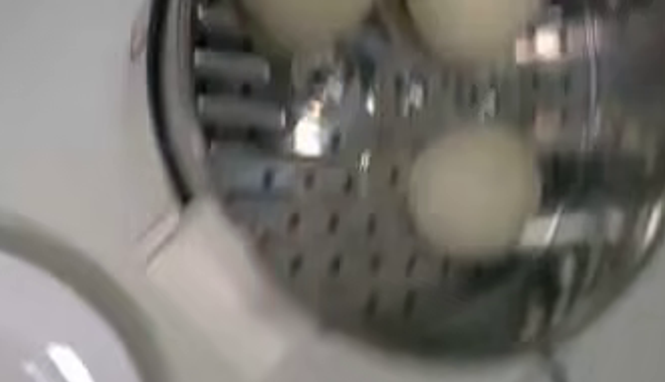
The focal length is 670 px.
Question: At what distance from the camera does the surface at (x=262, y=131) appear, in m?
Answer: about 0.362 metres

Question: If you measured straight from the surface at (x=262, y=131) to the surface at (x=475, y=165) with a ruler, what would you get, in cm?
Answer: about 11.6 centimetres

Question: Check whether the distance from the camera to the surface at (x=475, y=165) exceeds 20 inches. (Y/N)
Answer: N

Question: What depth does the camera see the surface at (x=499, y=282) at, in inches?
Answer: about 16.2 inches

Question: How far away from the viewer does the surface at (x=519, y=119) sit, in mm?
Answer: about 434 millimetres

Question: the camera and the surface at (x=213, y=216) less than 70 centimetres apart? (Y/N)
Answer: Y

